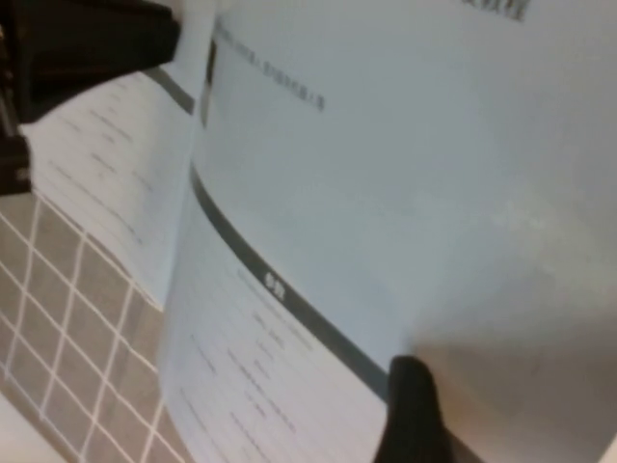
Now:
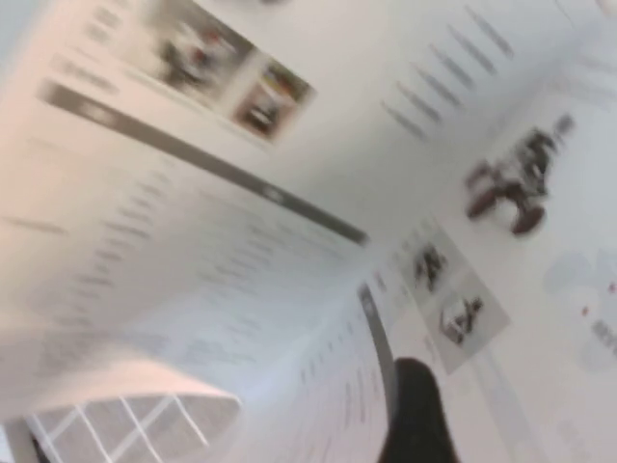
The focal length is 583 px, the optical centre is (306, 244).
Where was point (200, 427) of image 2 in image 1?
[146, 359]
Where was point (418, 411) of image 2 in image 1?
on the gripper
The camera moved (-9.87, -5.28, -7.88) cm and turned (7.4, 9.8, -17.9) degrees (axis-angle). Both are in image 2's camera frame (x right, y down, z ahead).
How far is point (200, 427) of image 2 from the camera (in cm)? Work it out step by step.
Match in image 1: (146, 359)
Lens distortion: small
Corrected for the turn = (146, 359) rotated by (-7.4, -9.8, 17.9) degrees = (-17, 372)
Disparity in x = -17 - 200 = -217 px
Pixels from centre = -17 - 306 = -323 px
Depth = (focal length * move right - pixels from centre * move ahead) / disparity = (583 * (-9.87) - (-323) * (-7.88)) / (-217) = (-5754.21 - 2545.24) / (-217) = -8299.45 / (-217) = 38.2 cm
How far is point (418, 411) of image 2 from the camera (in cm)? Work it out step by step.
Match in image 1: it moves with the camera, so can't triangulate
Depth ~ 9.4 cm
